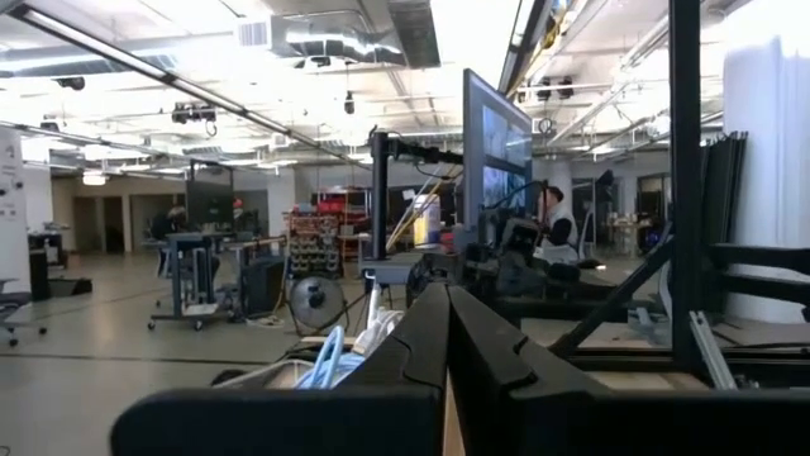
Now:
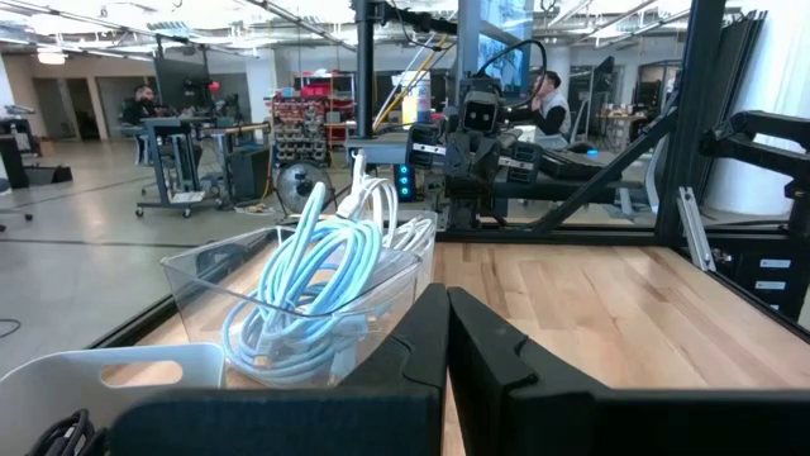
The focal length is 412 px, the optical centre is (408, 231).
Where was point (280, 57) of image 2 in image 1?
[299, 176]
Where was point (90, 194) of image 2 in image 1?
[106, 306]
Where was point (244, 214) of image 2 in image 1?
[255, 327]
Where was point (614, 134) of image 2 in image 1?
[622, 242]
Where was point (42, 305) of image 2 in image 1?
[36, 428]
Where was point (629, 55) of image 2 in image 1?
[627, 168]
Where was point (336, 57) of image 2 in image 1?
[351, 175]
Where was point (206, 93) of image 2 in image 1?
[230, 209]
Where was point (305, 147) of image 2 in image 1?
[319, 258]
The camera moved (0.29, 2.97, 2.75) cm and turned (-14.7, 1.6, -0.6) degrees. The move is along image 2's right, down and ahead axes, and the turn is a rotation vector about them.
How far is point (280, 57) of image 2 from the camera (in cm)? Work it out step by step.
Same point in image 1: (299, 176)
Lens distortion: small
Without the rotation = (299, 176) rotated by (14.7, -1.6, 0.6) degrees = (279, 60)
Shift in y = 60 - 57 = 3 px, too small to triangulate
Estimated depth ≈ 410.6 cm
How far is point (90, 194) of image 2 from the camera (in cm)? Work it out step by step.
Same point in image 1: (106, 306)
Lens distortion: small
Without the rotation = (106, 306) rotated by (14.7, -1.6, 0.6) degrees = (92, 197)
Shift in y = 197 - 194 = 3 px, too small to triangulate
Estimated depth ≈ 375.2 cm
